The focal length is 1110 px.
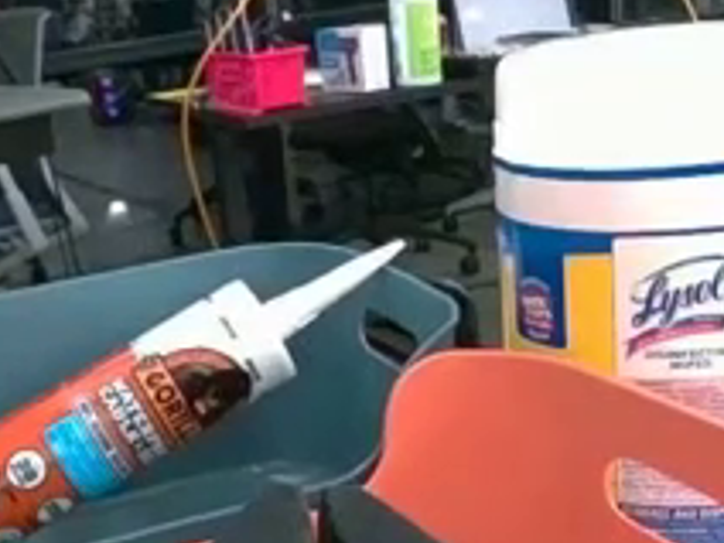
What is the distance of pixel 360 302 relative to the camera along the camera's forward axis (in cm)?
51.0

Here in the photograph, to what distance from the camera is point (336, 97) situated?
9.848 feet

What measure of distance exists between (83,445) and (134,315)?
129 mm

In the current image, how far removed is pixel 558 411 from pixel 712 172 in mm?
89

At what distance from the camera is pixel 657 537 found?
1.108 ft

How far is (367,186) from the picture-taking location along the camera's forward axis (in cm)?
360.3

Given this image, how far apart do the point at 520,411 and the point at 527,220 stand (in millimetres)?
70

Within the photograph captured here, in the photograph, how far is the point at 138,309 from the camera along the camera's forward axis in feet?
1.740

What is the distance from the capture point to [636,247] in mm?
382

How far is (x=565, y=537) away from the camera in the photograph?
1.207 feet

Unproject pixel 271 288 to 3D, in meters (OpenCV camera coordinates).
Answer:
(-0.045, 0.009, 0.539)

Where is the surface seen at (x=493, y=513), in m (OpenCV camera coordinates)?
(0.043, 0.083, 0.383)

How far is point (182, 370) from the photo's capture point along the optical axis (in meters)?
0.431

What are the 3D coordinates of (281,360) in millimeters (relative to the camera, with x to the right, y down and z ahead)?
(-33, 35, 436)

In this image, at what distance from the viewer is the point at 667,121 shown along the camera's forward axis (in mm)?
370
